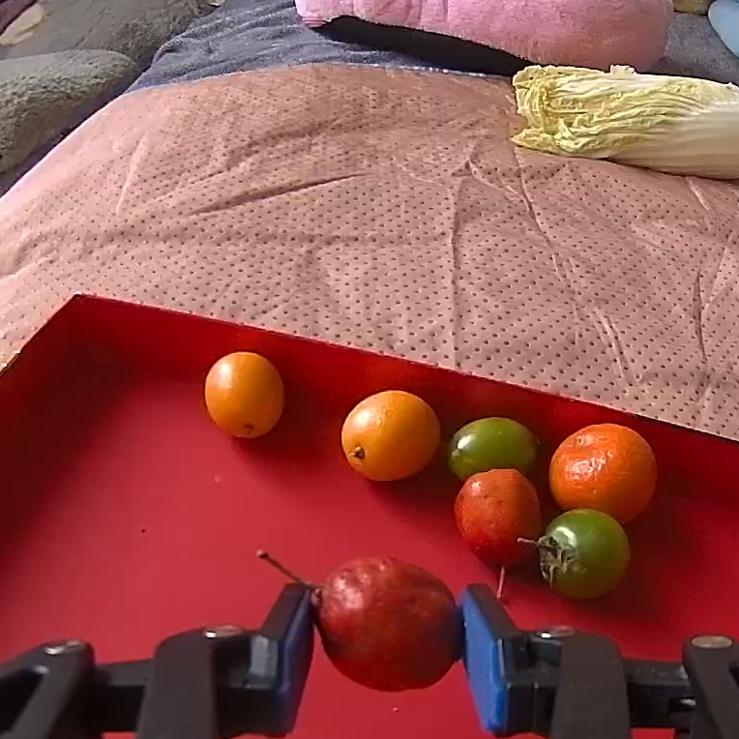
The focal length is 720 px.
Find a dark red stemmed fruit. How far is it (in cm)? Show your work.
Position in the image: (387, 625)
Edges: (387, 558), (391, 692)
Apparent span = sqrt((391 - 387)^2 + (692 - 558)^2) = 134 px
True span: about 2.7 cm
Distance from the camera = focal length * true span / apparent span = 720 * 2.7 / 134 = 14.5 cm
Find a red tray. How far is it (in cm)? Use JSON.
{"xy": [3, 528], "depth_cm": 22.8}
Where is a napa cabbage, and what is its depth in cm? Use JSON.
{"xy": [646, 122], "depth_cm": 46.9}
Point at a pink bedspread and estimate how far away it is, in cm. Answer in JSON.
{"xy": [370, 219], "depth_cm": 40.6}
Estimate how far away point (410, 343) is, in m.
0.334
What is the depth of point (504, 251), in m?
0.393
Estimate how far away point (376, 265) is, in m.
0.377
